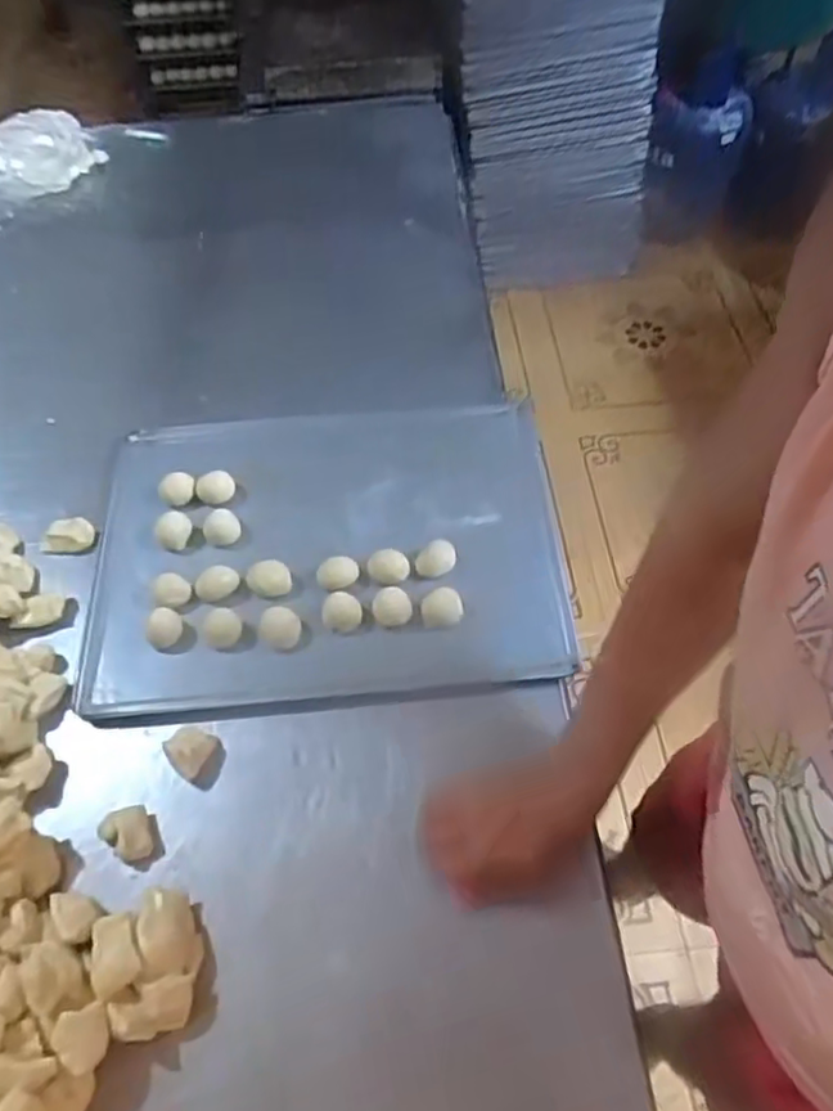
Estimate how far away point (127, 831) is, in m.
0.619
